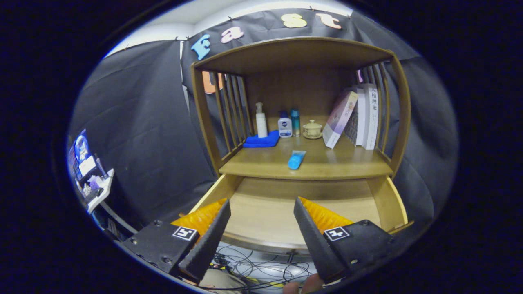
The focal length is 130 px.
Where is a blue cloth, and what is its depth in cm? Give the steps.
Pixel: (255, 142)
Edge pixels: (243, 146), (279, 136)
Size in pixels = sqrt((279 - 243)^2 + (146 - 136)^2) = 37 px
Actual size ≈ 16.4 cm
Depth = focal length * actual size / size in pixels = 130 * 16.4 / 37 = 57.6 cm
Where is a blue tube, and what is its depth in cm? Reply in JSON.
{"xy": [296, 157], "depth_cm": 35.1}
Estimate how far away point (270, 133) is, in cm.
64.4
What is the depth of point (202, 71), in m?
0.295
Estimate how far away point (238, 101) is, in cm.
51.4
